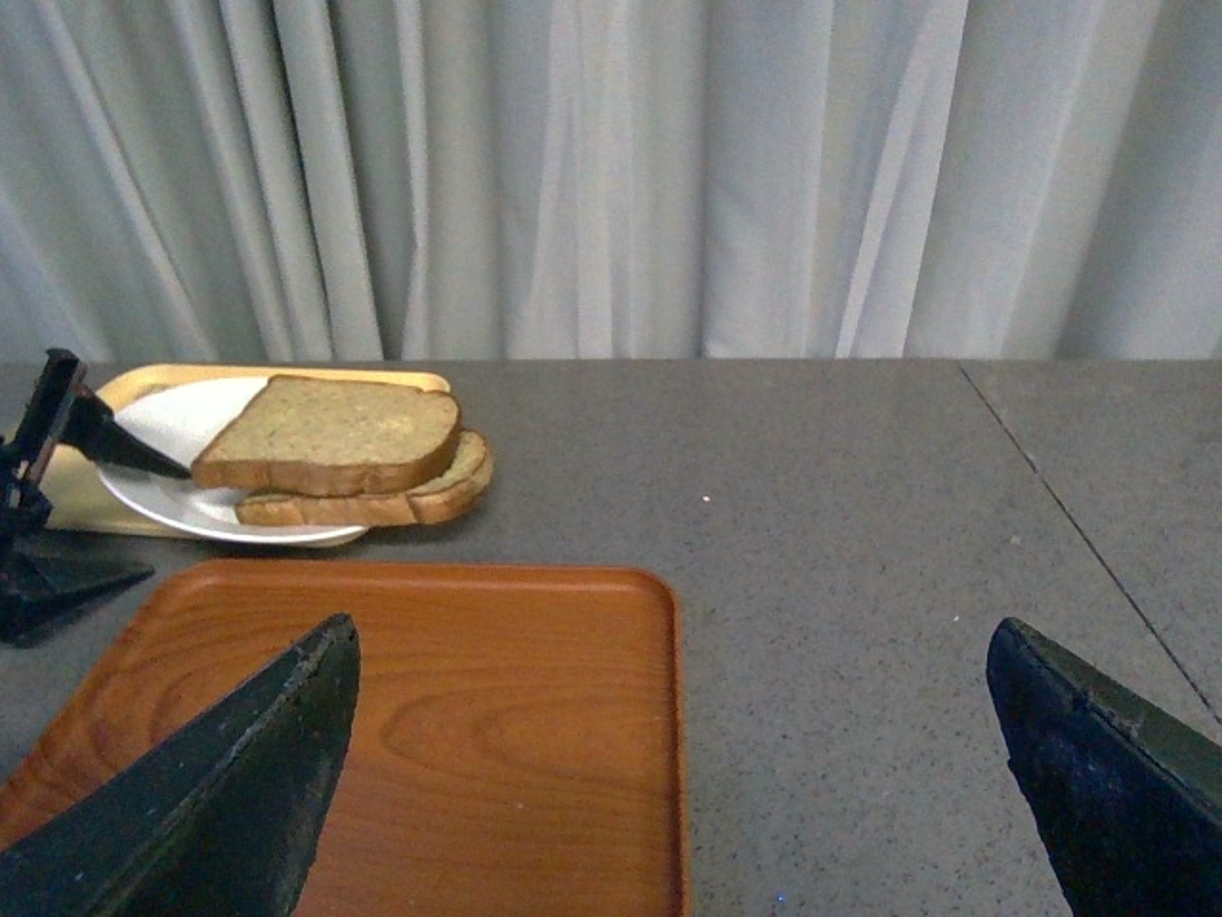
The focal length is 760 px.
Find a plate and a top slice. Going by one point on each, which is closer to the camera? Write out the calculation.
Plate: at (180, 419), depth ~ 55.9 cm
Top slice: at (319, 438), depth ~ 46.7 cm
Comparison: 46.7 < 55.9
Closer to the camera: top slice
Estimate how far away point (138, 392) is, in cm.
66.2
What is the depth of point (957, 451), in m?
0.569
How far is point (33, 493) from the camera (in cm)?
40.4
